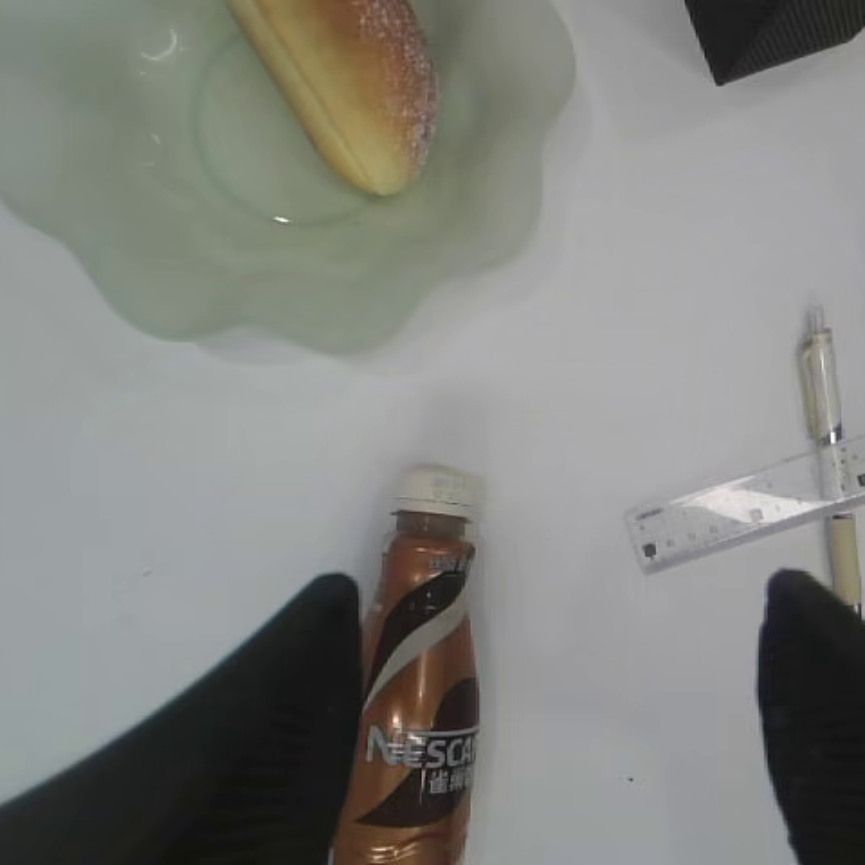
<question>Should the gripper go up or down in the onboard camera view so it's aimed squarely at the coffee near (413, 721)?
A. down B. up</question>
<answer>A</answer>
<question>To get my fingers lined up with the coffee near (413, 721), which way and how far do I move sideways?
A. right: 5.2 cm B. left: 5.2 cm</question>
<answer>B</answer>
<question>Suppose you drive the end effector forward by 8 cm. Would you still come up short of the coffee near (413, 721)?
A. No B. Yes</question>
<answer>B</answer>
